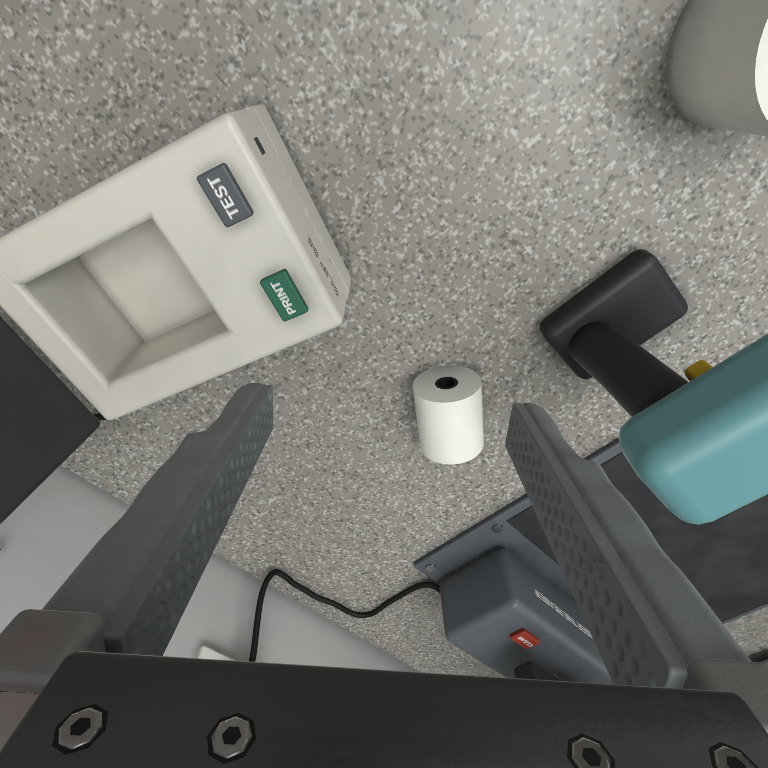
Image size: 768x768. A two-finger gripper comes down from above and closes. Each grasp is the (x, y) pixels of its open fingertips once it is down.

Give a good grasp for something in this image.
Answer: [[402, 414], [493, 404]]

